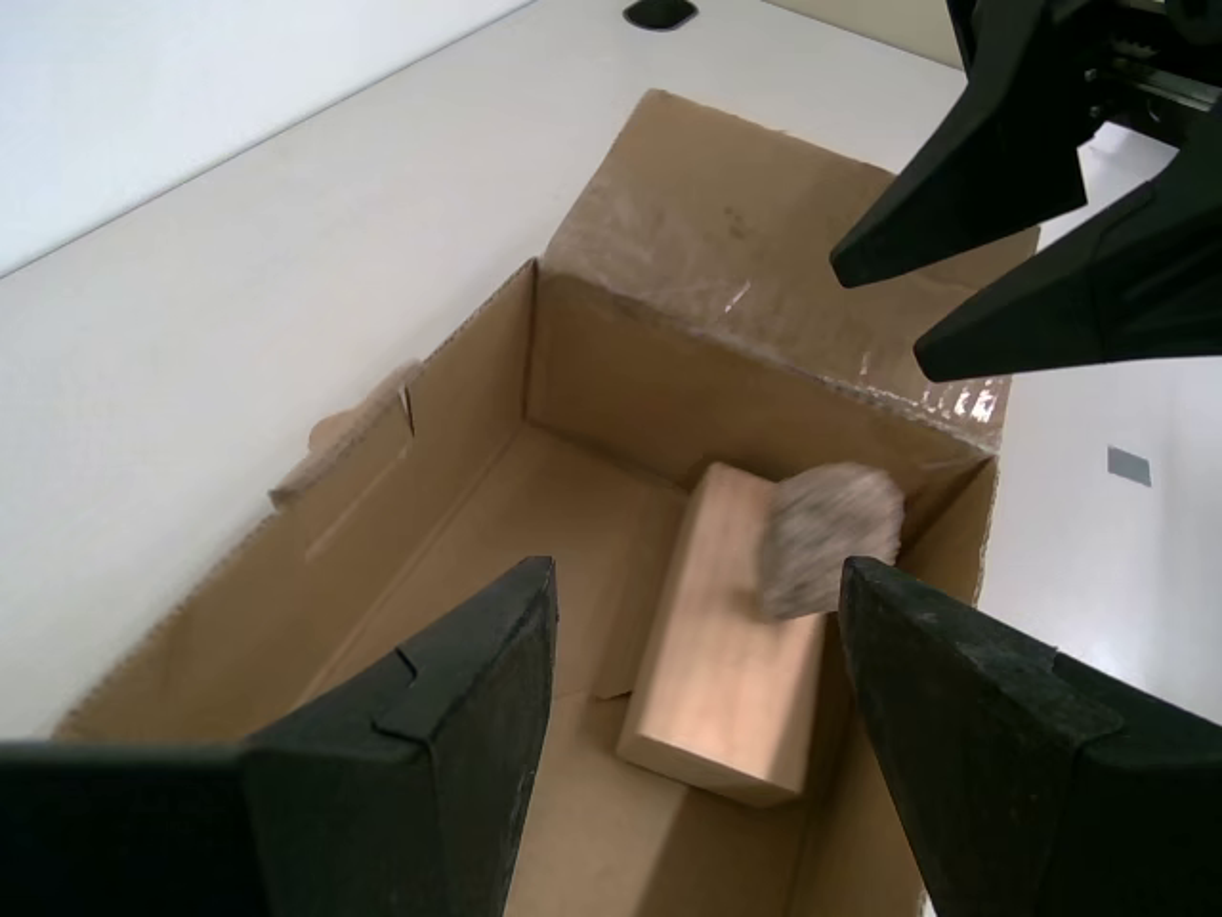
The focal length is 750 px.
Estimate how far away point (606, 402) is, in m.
0.349
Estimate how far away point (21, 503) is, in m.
0.332
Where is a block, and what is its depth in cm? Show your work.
Location: (718, 721)
Endpoints: (658, 611), (819, 658)
Span in the image = sqrt((819 - 658)^2 + (658 - 611)^2) = 168 px
Real span: about 6.4 cm
Distance from the camera = focal length * real span / span in the image = 750 * 6.4 / 168 = 28.6 cm
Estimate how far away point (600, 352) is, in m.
0.326
